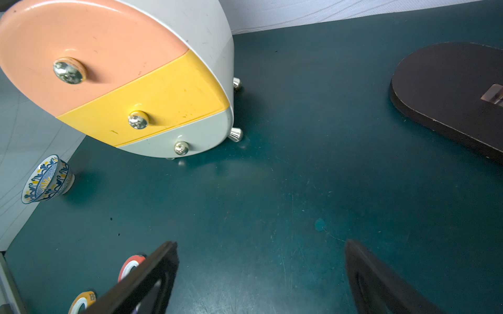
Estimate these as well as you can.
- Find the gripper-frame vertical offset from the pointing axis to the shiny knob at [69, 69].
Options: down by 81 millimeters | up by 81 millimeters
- up by 81 millimeters
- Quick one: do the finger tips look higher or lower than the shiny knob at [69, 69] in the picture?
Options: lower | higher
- lower
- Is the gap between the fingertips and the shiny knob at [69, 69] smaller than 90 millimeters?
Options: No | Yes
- No
